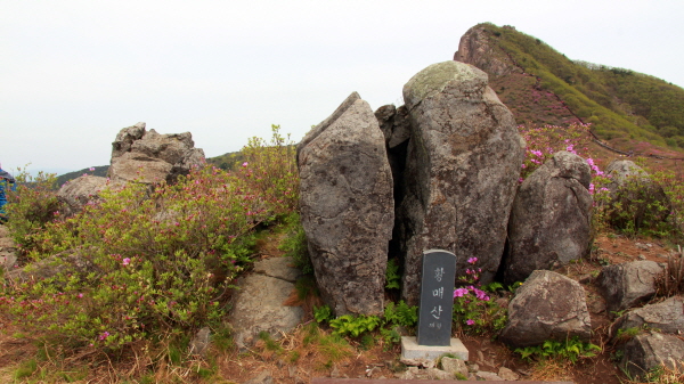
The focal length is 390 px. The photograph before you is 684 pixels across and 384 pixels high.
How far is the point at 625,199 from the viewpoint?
7.71 meters

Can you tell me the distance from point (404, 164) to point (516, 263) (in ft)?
7.60

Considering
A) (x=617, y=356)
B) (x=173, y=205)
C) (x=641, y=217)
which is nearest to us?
(x=617, y=356)

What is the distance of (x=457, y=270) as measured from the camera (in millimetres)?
5699

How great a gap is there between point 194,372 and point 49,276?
10.8ft

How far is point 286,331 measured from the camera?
5.26 m

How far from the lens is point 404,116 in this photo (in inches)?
249

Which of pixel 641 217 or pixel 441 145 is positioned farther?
pixel 641 217

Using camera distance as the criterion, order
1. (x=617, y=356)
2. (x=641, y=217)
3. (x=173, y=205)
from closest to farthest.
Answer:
(x=617, y=356) → (x=173, y=205) → (x=641, y=217)

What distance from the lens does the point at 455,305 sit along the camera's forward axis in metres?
5.29

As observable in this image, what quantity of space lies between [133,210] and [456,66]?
17.0 feet

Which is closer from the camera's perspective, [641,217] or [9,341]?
[9,341]

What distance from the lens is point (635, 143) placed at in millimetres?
28875

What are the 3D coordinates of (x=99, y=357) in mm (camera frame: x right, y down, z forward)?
(-2915, 1989, 4695)

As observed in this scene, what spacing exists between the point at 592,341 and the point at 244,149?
23.6ft

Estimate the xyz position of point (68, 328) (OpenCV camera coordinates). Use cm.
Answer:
(-300, 150, 429)

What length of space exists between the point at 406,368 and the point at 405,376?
19 centimetres

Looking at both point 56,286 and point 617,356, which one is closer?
point 617,356

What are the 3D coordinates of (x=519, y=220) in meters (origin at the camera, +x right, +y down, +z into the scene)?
(2.65, 0.43, 5.83)

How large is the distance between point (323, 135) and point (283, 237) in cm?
299

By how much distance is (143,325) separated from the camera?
4.63 m

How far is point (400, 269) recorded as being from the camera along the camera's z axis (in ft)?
19.3

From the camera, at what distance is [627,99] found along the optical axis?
1625 inches
